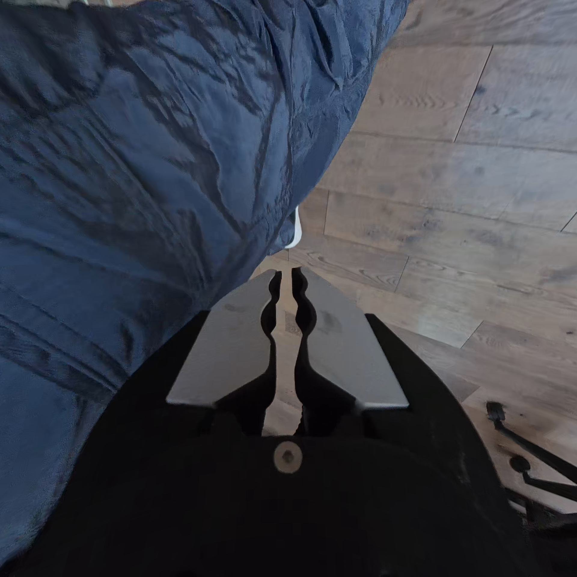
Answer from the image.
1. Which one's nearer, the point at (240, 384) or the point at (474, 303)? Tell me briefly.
the point at (240, 384)
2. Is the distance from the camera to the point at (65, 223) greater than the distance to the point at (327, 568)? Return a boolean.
True
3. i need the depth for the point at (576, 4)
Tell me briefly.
About 41.7 cm from the camera.
